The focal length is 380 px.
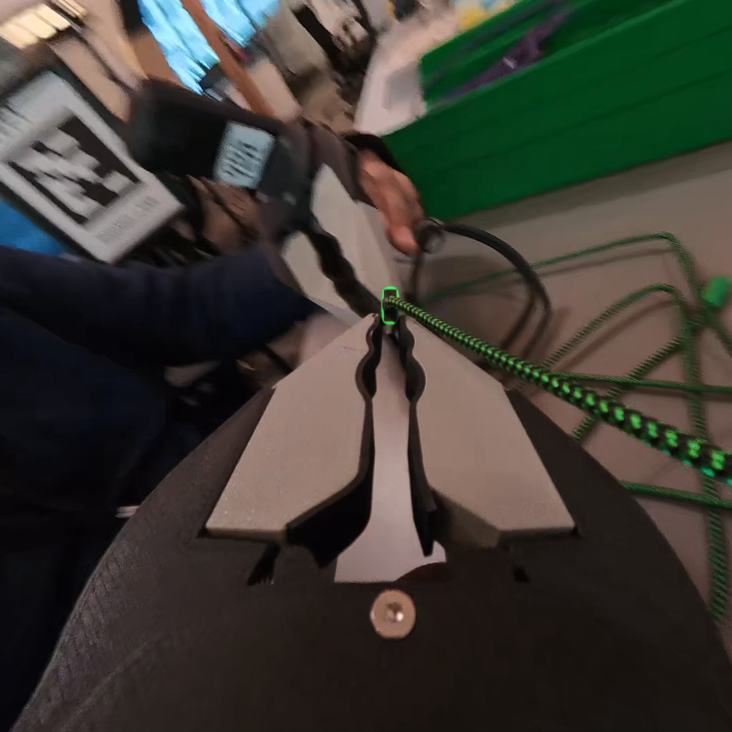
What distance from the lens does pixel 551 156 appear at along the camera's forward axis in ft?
0.94

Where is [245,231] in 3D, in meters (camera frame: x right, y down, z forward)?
(-0.603, -0.697, 1.961)

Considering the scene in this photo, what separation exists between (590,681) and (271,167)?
28.5cm

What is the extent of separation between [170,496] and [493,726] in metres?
0.06

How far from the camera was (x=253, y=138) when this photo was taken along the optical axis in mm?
238

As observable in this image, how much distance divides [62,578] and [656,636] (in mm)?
371

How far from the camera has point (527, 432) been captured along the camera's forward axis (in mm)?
81

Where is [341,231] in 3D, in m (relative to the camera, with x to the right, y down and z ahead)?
(-0.012, -0.073, 0.200)

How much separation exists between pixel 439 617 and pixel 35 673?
351mm

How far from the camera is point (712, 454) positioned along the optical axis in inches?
2.43

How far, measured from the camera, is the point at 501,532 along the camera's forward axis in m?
0.06

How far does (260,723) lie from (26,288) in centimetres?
44.8

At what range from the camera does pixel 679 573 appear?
0.06m

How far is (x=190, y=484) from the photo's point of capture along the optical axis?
0.07 m

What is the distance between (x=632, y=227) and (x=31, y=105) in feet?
3.05

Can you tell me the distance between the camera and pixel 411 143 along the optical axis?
30.3 centimetres

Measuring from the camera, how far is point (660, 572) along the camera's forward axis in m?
0.06

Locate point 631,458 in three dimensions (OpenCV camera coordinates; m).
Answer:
(0.125, 0.043, 0.169)
